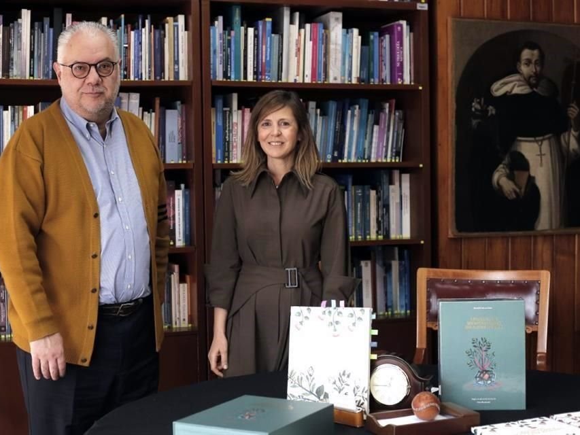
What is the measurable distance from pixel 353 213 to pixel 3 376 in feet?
5.68

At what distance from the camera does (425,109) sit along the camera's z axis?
4.06m

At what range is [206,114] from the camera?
12.3 ft

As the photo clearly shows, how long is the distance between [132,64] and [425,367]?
6.47 ft

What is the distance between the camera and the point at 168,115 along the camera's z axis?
12.4ft

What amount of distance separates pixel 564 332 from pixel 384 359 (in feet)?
8.66

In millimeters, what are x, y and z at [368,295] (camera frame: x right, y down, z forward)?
(381, 376, 4127)

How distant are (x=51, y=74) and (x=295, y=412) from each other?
7.74 ft

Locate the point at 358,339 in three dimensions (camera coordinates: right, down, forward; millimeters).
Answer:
(160, 285, 1994)

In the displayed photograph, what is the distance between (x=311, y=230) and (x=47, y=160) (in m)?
0.90

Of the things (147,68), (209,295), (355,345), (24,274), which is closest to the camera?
(355,345)

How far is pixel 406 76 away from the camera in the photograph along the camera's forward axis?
410 cm

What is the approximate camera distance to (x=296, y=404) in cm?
177

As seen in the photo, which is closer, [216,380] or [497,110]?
[216,380]

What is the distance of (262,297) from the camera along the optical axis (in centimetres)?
290

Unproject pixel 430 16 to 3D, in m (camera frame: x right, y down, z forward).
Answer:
(0.67, -0.97, 4.12)

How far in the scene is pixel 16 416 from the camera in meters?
3.54

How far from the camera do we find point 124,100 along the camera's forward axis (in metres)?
3.73

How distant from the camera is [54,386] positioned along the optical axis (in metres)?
2.51

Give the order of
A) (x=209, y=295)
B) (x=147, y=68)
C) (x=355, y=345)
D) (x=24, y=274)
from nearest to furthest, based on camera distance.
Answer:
(x=355, y=345)
(x=24, y=274)
(x=209, y=295)
(x=147, y=68)

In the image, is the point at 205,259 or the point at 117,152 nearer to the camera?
the point at 117,152

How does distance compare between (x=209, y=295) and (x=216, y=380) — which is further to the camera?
(x=209, y=295)

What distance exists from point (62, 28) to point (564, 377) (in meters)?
2.49
